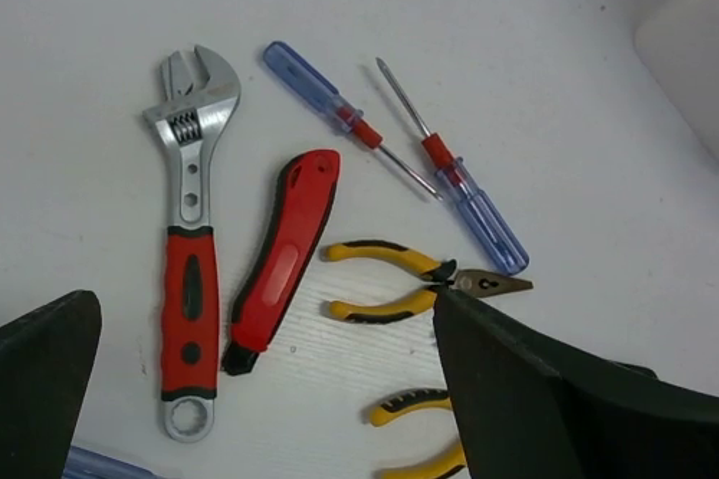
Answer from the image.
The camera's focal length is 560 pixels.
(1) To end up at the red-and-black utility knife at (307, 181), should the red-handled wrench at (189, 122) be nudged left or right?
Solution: right
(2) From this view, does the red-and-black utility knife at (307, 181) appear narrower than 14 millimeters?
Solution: no
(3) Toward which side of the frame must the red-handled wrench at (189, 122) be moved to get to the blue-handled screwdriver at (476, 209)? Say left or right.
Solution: right
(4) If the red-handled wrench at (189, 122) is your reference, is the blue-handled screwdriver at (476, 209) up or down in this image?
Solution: down
